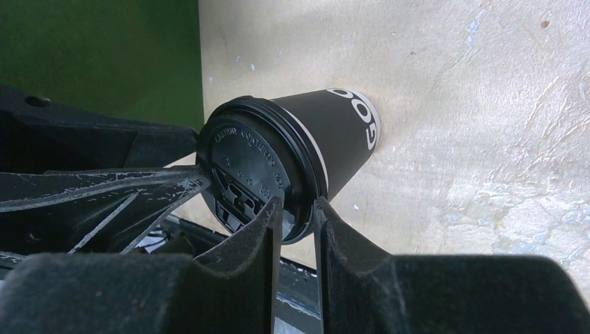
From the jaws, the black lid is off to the left as seen in the photo.
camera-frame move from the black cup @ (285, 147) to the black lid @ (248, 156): 19 millimeters left, 4 millimeters down and 9 millimeters forward
